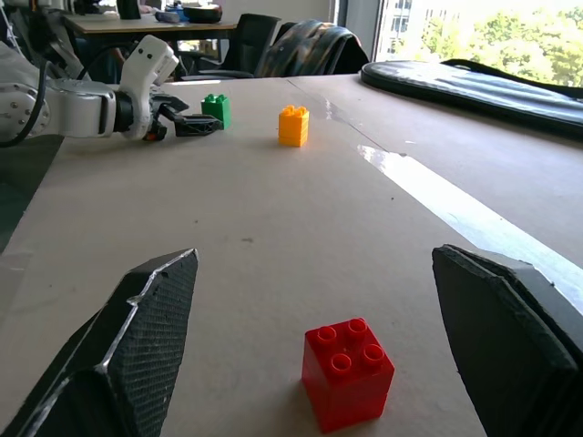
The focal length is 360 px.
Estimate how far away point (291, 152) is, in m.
0.451
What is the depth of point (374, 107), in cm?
63.8
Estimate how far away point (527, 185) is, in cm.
39.0
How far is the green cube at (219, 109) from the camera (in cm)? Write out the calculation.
Real size ≈ 4.6 cm
Edges: (205, 98), (230, 117)
Apparent size = sqrt((230 - 205)^2 + (117 - 98)^2) = 31 px
Distance = focal length * real size / apparent size = 360 * 4.6 / 31 = 53.4 cm
